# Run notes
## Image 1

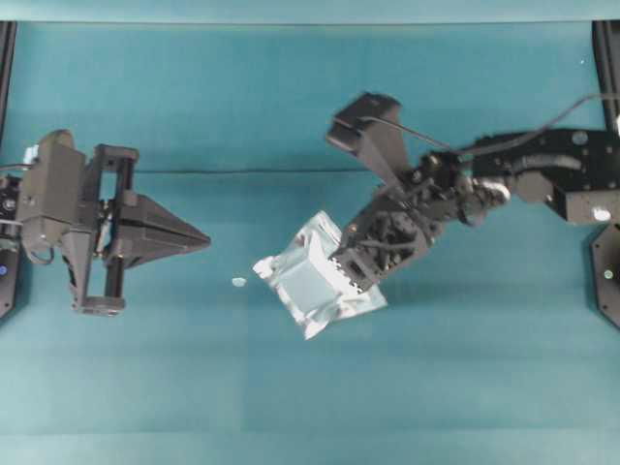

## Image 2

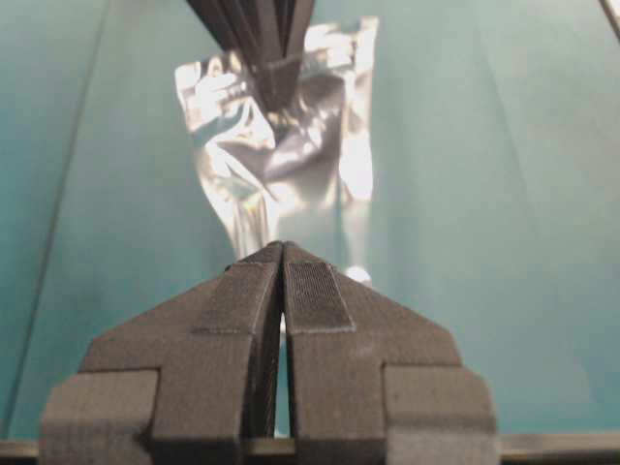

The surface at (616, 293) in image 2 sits 14.9 inches from the camera.
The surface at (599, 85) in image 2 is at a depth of 18.8 inches.
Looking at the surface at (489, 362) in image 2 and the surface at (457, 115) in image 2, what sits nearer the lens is the surface at (489, 362) in image 2.
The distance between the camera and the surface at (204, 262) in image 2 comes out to 15.5 inches.
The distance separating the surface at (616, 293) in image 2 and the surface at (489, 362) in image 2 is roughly 3.8 inches.
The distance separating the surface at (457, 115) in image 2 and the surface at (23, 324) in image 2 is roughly 13.0 inches.
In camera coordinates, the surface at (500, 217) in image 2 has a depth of 16.1 inches.
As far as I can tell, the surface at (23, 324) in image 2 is 14.3 inches from the camera.
